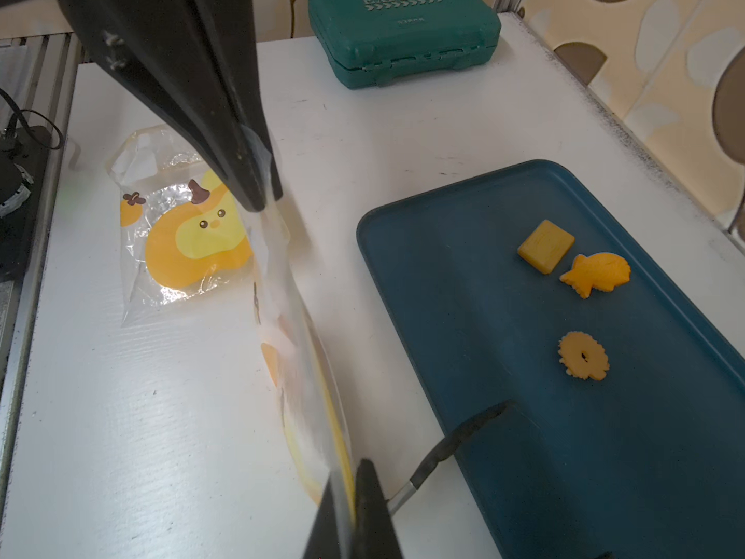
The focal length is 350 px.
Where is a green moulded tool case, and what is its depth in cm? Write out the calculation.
Position in the image: (392, 30)
Edges: (315, 33), (498, 33)
Span in the image = 498 - 315 = 183 px
Actual span ≈ 25.8 cm
Depth = focal length × actual span / span in the image = 350 × 25.8 / 183 = 49.3 cm
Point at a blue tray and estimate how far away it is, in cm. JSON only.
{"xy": [661, 465], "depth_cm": 26.6}
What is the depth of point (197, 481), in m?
0.255
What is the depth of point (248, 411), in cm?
27.9
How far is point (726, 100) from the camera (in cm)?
38.6
